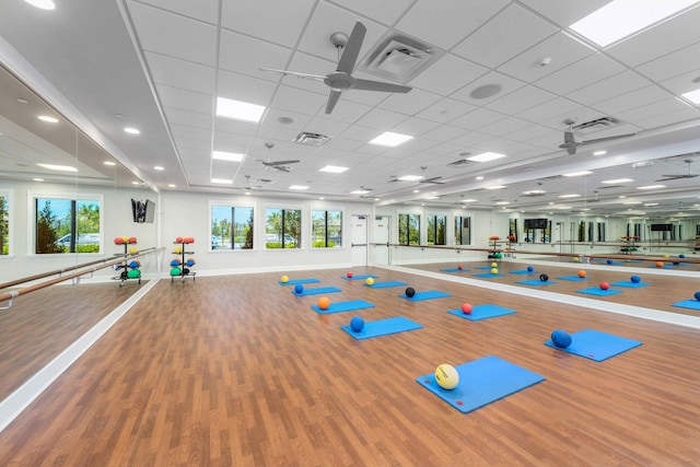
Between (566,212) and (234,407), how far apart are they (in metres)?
14.0

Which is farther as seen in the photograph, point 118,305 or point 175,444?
point 118,305

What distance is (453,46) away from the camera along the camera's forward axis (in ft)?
8.48

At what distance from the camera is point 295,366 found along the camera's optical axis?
300 cm

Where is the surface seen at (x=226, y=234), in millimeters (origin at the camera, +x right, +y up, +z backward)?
(-4478, -40, -10398)

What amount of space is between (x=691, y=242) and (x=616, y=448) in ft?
66.6

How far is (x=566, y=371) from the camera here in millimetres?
2916

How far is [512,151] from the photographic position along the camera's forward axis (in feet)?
18.9

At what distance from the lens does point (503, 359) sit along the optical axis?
10.5ft

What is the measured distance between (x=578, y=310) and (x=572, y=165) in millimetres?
3243

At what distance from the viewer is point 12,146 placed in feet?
8.42

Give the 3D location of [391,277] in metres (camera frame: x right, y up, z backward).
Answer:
(1.35, -1.44, -9.40)

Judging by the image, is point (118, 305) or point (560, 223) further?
point (560, 223)

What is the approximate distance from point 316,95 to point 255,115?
3.53 ft

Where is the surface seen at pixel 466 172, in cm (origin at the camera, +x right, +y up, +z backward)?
(307, 161, -753)

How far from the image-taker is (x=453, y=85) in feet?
10.7

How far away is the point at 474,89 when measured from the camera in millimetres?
3332

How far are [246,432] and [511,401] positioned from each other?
2091 mm

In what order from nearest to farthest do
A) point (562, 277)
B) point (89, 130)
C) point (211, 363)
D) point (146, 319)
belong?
point (211, 363)
point (89, 130)
point (146, 319)
point (562, 277)

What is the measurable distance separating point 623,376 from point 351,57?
12.6 ft

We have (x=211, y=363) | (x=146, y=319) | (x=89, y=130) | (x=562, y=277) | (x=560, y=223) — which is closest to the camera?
(x=211, y=363)

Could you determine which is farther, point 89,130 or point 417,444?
point 89,130

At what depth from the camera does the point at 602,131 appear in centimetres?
462
